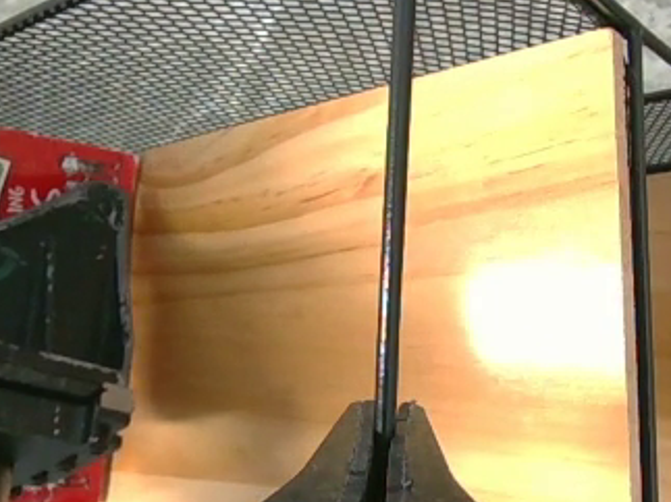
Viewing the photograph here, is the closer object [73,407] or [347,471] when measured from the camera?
[347,471]

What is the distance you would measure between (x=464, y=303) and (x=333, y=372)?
1.89 inches

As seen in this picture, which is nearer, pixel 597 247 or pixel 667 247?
pixel 597 247

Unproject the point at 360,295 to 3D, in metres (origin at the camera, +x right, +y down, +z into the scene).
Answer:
(0.007, 0.013, 0.231)

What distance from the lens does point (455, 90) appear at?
217 millimetres

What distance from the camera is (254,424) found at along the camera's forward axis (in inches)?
10.00

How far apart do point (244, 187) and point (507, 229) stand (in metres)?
0.097

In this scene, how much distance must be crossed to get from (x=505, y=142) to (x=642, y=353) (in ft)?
0.206

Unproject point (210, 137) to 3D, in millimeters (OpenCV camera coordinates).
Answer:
(-40, -37, 279)

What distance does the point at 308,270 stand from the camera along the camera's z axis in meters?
0.245

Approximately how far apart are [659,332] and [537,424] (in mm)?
156

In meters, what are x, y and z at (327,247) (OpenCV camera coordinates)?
(-0.002, -0.001, 0.241)

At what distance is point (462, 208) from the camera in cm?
21.2

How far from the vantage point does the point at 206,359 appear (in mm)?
271

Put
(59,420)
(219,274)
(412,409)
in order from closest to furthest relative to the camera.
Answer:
1. (412,409)
2. (59,420)
3. (219,274)

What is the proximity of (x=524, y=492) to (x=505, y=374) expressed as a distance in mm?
29

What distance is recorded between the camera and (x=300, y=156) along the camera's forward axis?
25.1 centimetres

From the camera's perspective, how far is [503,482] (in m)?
0.196

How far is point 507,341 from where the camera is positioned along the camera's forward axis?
0.199 meters

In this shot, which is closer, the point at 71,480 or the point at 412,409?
the point at 412,409

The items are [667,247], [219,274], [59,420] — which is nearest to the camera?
[59,420]

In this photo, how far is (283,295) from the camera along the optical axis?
9.87 inches

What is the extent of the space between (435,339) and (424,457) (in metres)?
0.104
